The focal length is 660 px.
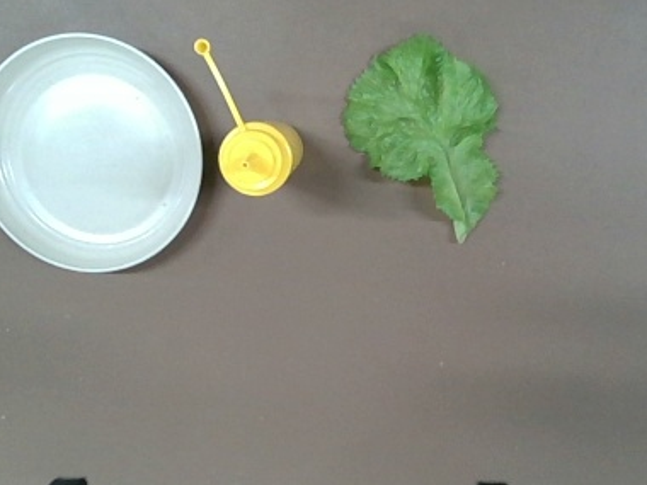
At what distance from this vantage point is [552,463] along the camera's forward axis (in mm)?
599

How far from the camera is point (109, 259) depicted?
22.52 inches

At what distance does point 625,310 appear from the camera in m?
0.57

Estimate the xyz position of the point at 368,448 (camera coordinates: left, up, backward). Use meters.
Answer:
(-0.042, -0.192, -0.607)

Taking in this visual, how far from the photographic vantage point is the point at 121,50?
21.08 inches

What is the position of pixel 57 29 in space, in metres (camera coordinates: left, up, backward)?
(0.224, 0.179, -0.559)

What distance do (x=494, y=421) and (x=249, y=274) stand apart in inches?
10.22

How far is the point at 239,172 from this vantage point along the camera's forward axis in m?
0.42

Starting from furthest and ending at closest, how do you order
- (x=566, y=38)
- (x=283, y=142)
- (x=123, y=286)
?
(x=123, y=286), (x=566, y=38), (x=283, y=142)

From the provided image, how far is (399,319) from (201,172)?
0.698 ft

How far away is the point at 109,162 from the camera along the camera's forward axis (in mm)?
569

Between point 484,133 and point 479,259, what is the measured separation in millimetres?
108

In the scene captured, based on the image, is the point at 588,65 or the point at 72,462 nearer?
the point at 588,65

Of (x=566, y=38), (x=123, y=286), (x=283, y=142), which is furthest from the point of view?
(x=123, y=286)

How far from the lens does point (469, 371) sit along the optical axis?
1.932 ft

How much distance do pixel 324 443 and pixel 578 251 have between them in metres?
0.29

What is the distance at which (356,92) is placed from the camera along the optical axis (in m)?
0.55

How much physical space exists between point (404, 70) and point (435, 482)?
0.37 m

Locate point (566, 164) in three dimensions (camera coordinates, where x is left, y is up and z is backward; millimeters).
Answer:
(-204, 66, -553)

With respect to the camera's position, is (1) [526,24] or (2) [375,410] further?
(2) [375,410]

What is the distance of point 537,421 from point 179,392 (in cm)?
32.9

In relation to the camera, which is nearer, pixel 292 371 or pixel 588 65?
pixel 588 65

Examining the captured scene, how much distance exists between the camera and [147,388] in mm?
610
